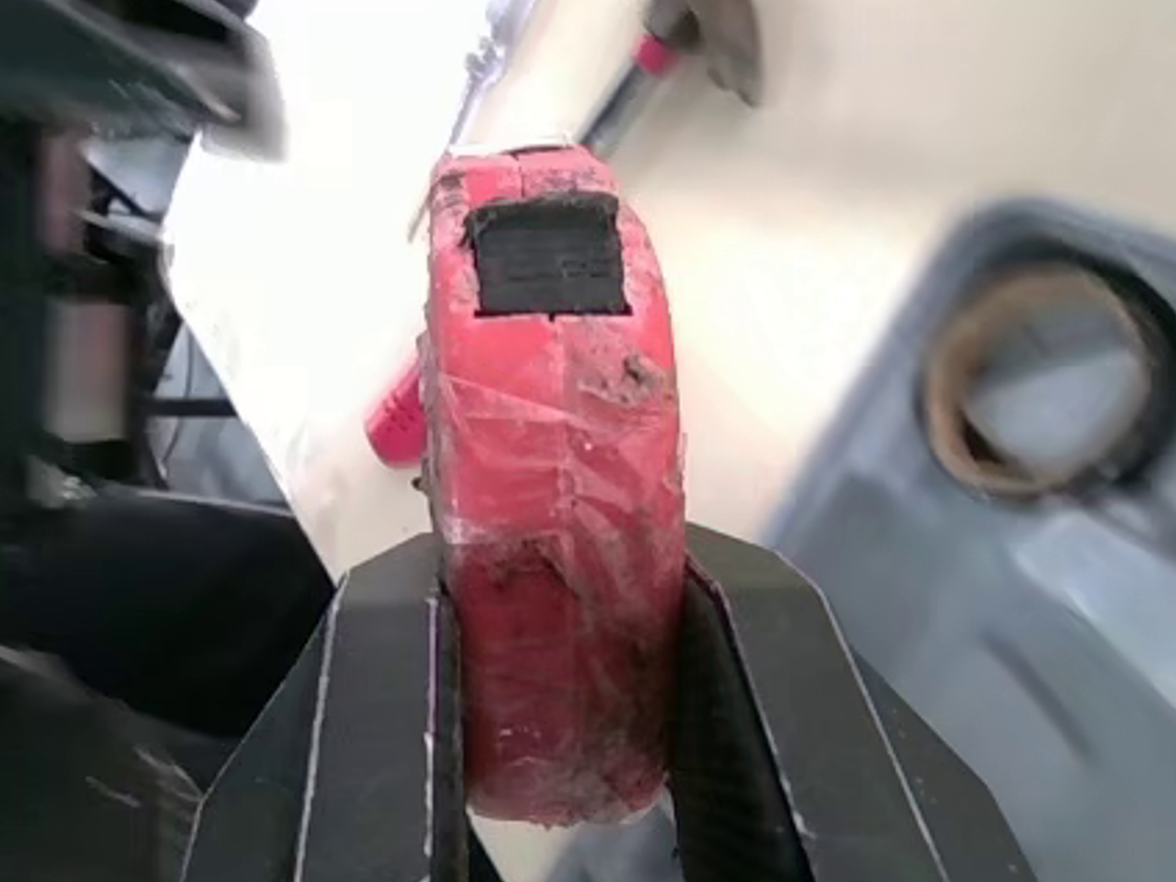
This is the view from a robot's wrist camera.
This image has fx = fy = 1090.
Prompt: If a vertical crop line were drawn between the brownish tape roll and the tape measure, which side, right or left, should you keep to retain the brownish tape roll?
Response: right

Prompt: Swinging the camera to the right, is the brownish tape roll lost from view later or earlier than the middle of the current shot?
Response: later

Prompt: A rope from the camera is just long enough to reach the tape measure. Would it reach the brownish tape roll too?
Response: no

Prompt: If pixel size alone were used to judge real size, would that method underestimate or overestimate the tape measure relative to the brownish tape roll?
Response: overestimate

